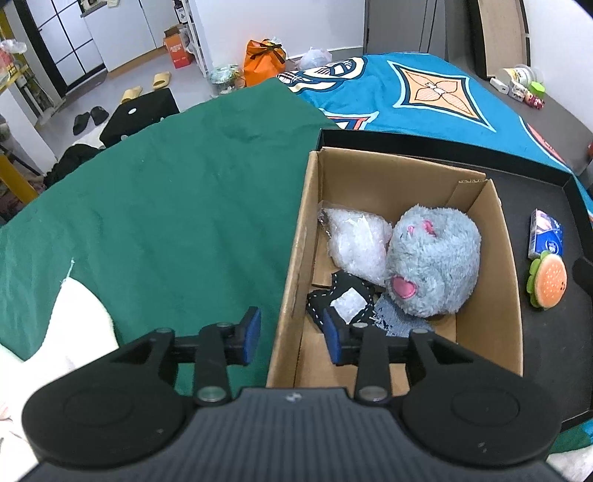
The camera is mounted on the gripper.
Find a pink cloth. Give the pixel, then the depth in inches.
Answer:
There isn't a pink cloth in this view.
